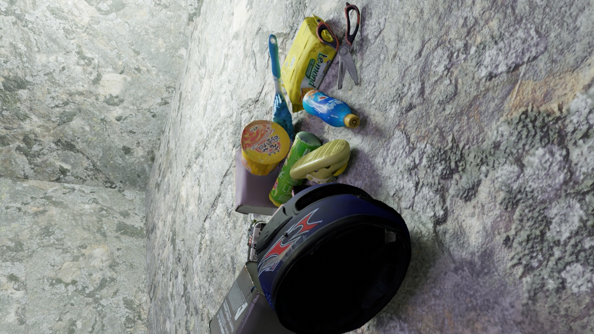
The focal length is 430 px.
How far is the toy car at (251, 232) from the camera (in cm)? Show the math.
Edge pixels: (255, 219), (247, 244)
Actual size ~ 8.8 cm
Apparent size = sqrt((255 - 247)**2 + (244 - 219)**2) = 26 px
Depth = focal length * actual size / apparent size = 430 * 8.8 / 26 = 145.5 cm
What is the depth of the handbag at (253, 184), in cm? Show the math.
Edge pixels: (240, 148), (241, 213)
Actual size ~ 19.4 cm
Apparent size = sqrt((241 - 240)**2 + (213 - 148)**2) = 65 px
Depth = focal length * actual size / apparent size = 430 * 19.4 / 65 = 128.3 cm
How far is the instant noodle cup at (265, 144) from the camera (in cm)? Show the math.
Edge pixels: (265, 119), (265, 175)
Actual size ~ 15.7 cm
Apparent size = 175 - 119 = 56 px
Depth = focal length * actual size / apparent size = 430 * 15.7 / 56 = 120.6 cm
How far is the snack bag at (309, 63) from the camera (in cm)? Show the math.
Edge pixels: (331, 31), (292, 111)
Actual size ~ 25.0 cm
Apparent size = sqrt((331 - 292)**2 + (111 - 31)**2) = 89 px
Depth = focal length * actual size / apparent size = 430 * 25.0 / 89 = 120.8 cm
